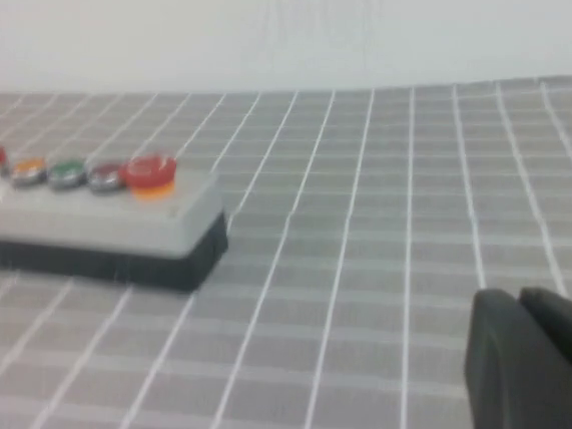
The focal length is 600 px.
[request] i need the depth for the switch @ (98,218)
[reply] 40 centimetres
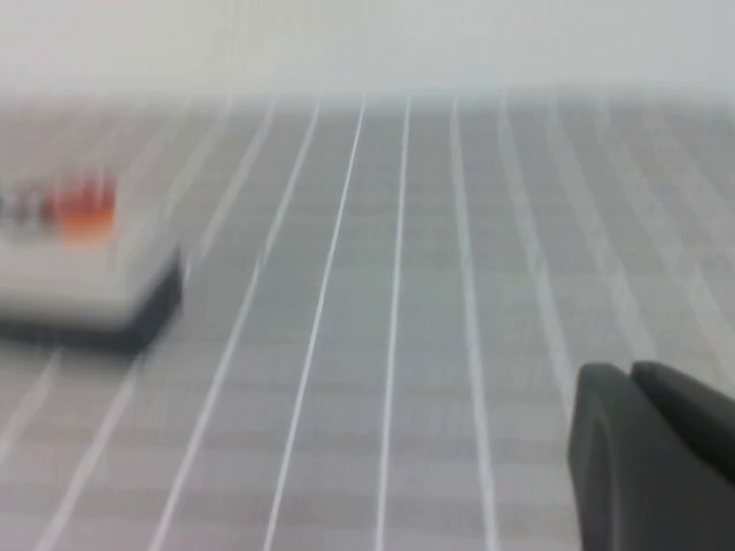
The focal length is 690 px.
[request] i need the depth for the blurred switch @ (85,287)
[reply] 38 centimetres
